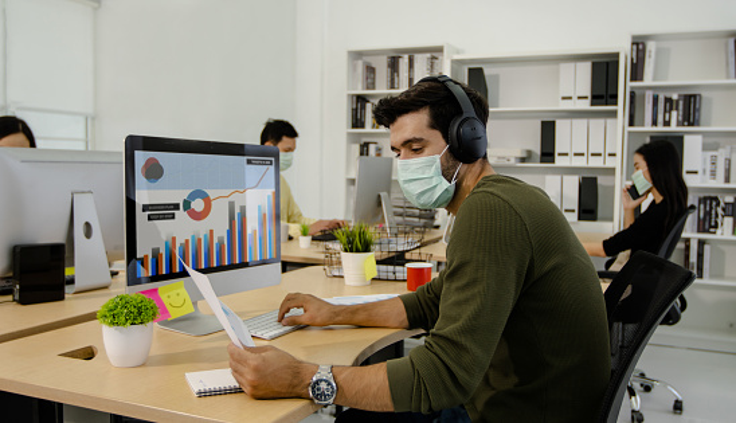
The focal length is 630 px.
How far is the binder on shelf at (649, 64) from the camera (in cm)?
437.1
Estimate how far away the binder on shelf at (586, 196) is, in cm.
457.8
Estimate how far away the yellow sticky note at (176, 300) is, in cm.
157.7
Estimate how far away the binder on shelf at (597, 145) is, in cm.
450.8
